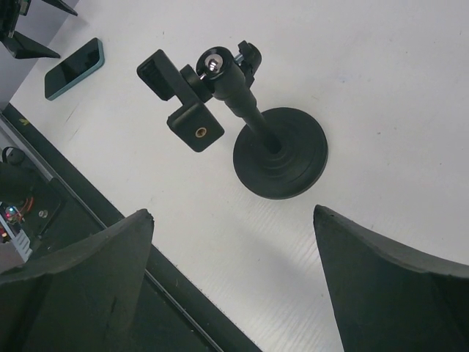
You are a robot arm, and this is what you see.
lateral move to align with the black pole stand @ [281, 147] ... right 5.2 cm
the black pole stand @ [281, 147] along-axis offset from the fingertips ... 15.1 cm
